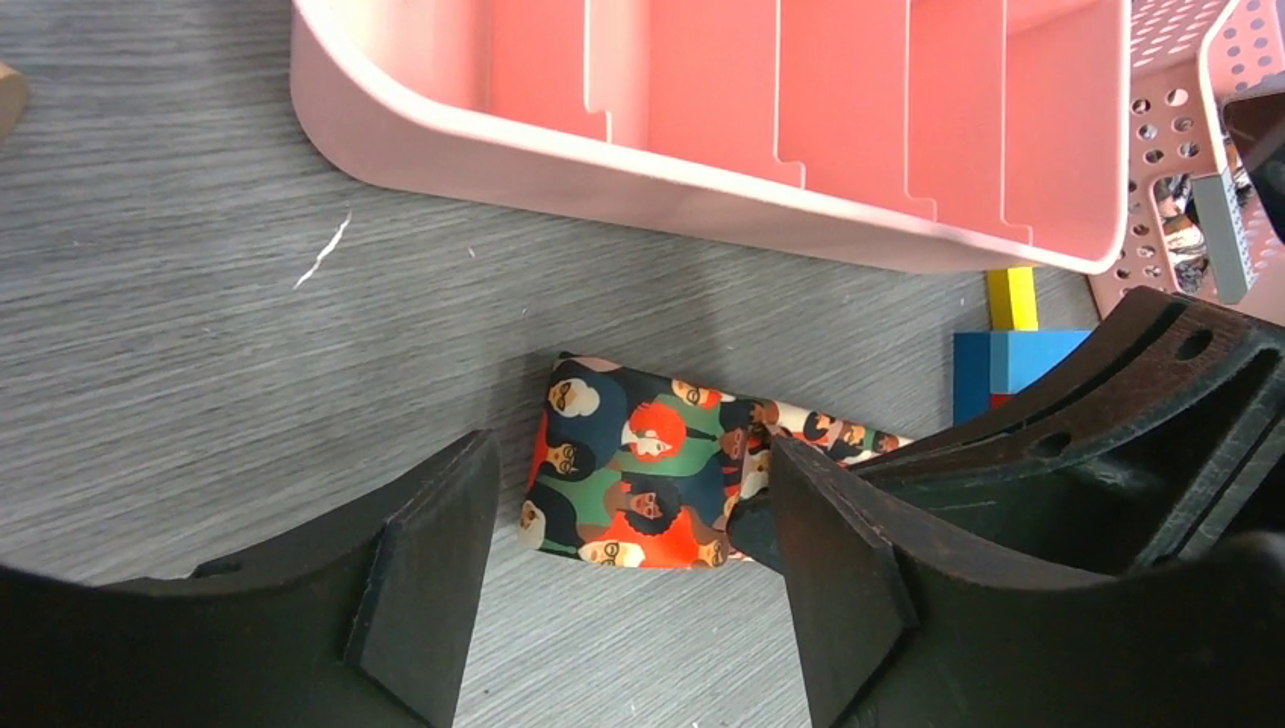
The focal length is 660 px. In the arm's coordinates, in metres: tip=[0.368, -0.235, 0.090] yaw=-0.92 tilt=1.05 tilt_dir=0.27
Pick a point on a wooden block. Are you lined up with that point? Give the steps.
Wooden block: at (1009, 284)
Spot straight below the gripper: (545, 437)
Offset right in the image: about 0.281 m
Offset up in the image: about 0.074 m
Image right, in the arm's axes = (cos(yaw), sin(yaw)) = (cos(-0.92), sin(-0.92)) = (0.606, -0.796)
Image up, in the arm's axes = (-sin(yaw), cos(yaw)) = (0.796, 0.606)
Move = offset right * image right + offset up * image up = 0.281 * (0.606, -0.796) + 0.074 * (0.796, 0.606) = (0.229, -0.179) m
Goal = tip + move = (0.368, -0.235) + (0.229, -0.179) = (0.597, -0.414) m
Length of the move = sqrt(0.229^2 + (-0.179)^2) = 0.291 m
Lined up (within 0.02 m)? 0.291 >= 0.02, so no
